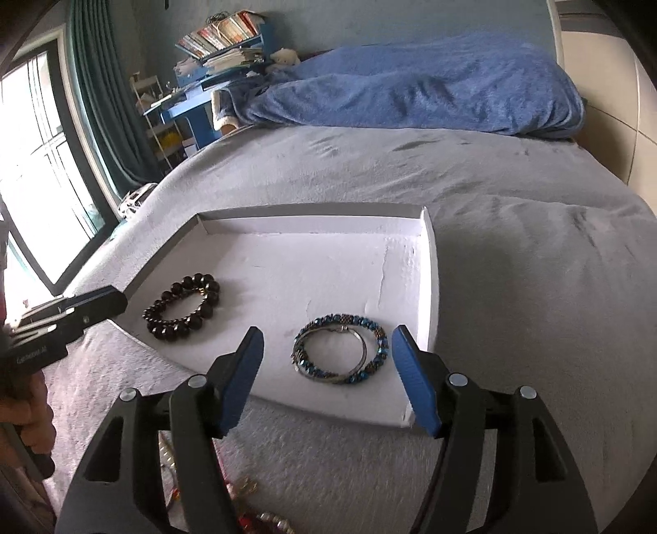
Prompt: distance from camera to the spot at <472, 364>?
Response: About 14.0 cm

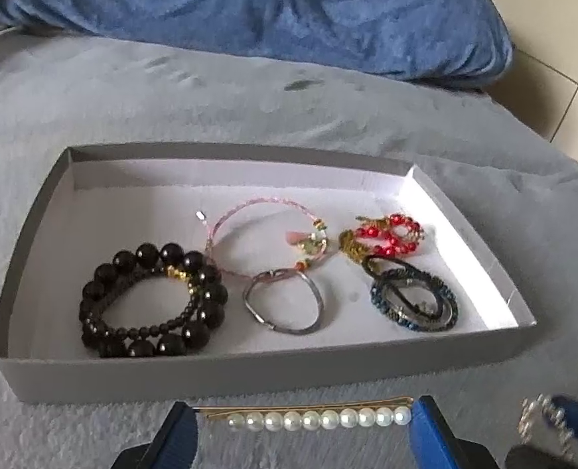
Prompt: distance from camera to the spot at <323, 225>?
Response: About 28.1 cm

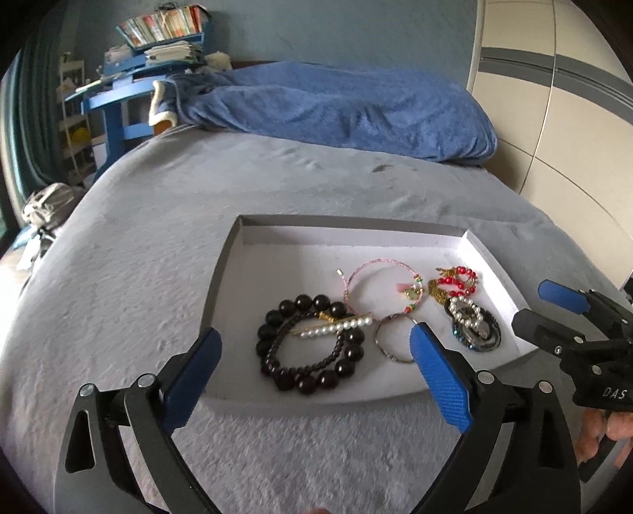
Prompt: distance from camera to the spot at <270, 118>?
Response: About 73.4 cm

